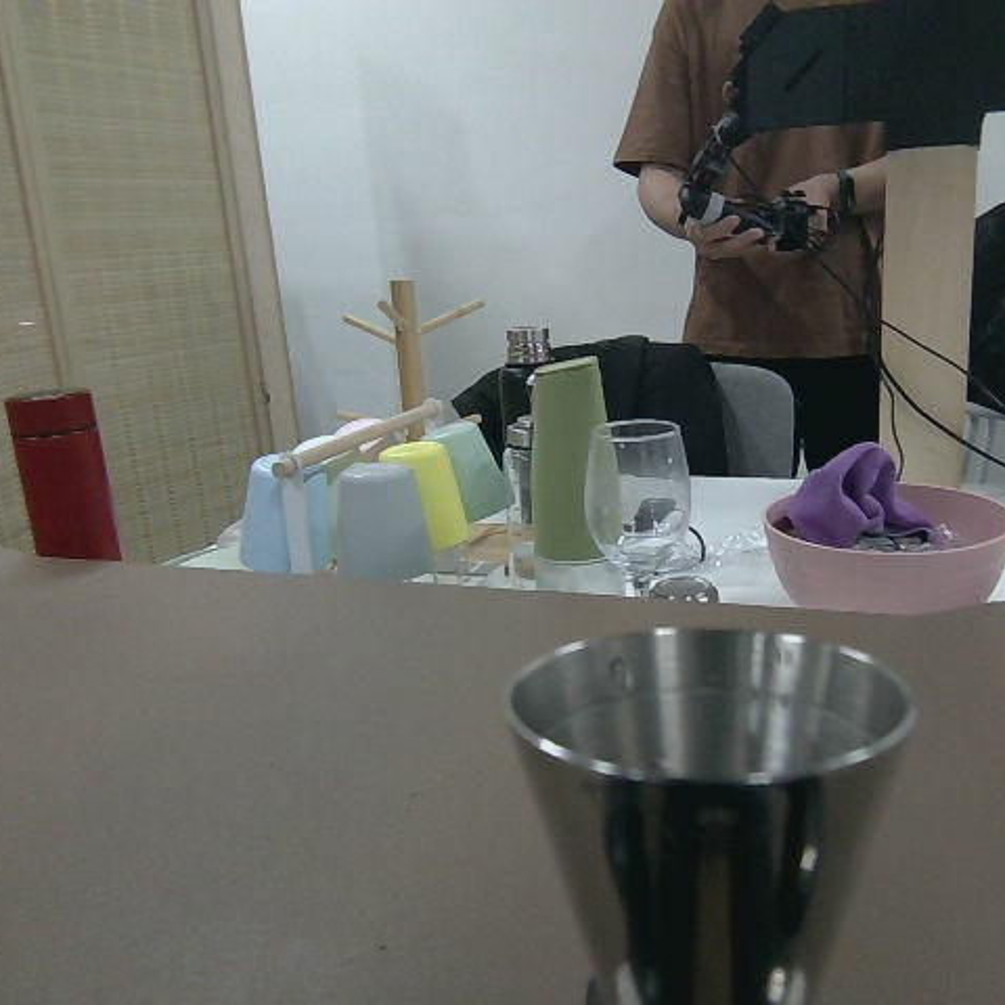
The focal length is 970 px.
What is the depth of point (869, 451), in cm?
77.0
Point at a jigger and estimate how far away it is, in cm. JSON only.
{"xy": [773, 731], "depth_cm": 17.2}
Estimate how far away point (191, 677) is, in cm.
54.0
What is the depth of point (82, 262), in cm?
157.6
